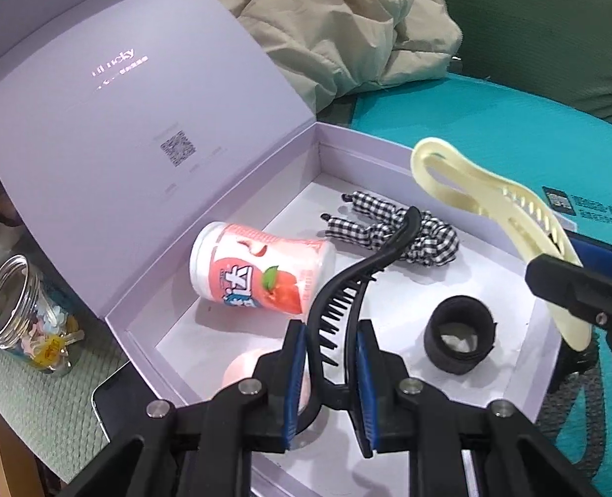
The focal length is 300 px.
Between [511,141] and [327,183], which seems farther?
[511,141]

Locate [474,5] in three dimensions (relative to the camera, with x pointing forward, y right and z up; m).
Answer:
(0.334, 0.277, 0.423)

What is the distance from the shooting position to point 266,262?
0.555 feet

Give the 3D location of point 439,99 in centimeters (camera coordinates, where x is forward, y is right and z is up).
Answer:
(36.7, 18.8, 21.6)

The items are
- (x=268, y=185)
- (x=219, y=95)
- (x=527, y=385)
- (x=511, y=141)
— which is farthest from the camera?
(x=511, y=141)

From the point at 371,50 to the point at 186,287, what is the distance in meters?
0.30

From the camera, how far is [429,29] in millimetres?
341

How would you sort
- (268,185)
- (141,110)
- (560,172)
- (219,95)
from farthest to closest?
(560,172) → (268,185) → (219,95) → (141,110)

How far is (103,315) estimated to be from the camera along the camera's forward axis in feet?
0.51

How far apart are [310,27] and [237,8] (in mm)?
86

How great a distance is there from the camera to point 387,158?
0.738 ft

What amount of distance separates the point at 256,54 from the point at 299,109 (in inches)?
2.45

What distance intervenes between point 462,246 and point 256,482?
0.21 metres

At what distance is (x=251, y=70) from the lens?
0.21m

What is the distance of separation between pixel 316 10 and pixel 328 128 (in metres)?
0.15

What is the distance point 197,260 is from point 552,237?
0.18 m

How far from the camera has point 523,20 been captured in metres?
0.32

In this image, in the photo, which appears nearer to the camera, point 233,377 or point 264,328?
point 233,377

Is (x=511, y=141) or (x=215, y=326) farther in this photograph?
(x=511, y=141)

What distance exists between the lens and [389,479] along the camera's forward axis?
12.9cm

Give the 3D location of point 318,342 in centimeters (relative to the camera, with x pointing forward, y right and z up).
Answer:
(10.9, 0.4, -3.5)

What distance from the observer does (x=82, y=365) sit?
0.626ft

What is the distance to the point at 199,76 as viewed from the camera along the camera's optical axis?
0.19 meters
